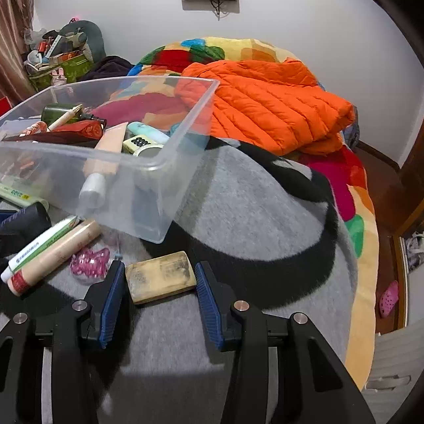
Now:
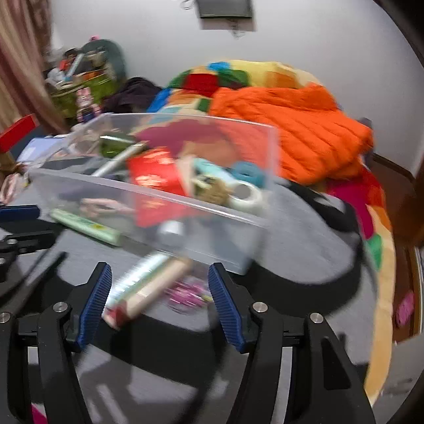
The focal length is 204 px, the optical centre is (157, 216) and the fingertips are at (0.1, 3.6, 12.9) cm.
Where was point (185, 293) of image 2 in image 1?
[88, 261]
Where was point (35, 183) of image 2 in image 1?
out of view
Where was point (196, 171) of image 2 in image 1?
[130, 135]
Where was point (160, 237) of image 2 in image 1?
[79, 202]
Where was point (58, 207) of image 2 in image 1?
out of view
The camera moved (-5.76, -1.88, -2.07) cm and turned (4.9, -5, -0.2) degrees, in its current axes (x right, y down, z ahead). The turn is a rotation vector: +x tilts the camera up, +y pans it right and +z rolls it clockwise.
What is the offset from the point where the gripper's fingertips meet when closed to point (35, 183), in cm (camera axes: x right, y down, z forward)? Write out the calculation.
In image 1: out of view, so can't triangulate
Depth by eye ≈ 21.6 cm
Right of the camera ≈ -15.0 cm
Down from the camera ≈ -4.1 cm
Offset = (right, down, depth) - fingertips = (-15.0, -4.1, 21.6) - (0.1, 3.6, 12.9) = (-15.1, -7.7, 8.7) cm
Between the fingers? no
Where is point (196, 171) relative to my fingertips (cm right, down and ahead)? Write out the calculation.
In image 1: (130, 135)
Lens distortion: small
With the camera's turn undone = (130, 135) rotated by (-4.9, 5, 0.2) degrees = (149, 155)
Shift in x = 149 - 196 = -47 px
Pixels from centre = 149 - 157 = -8 px
Depth = (focal length × move right - pixels from centre × move ahead) / shift = (204 × (-5.76) - (-8) × (-2.07)) / (-47) = (-1175.04 - 16.56) / (-47) = -1191.6 / (-47) = 25.4 cm
Right of the camera ≈ 5.0 cm
Down from the camera ≈ -5.8 cm
Offset = (right, down, depth) - fingertips = (5.0, -5.8, 25.4) - (0.1, 3.6, 12.9) = (4.9, -9.4, 12.5) cm
Between the fingers? no
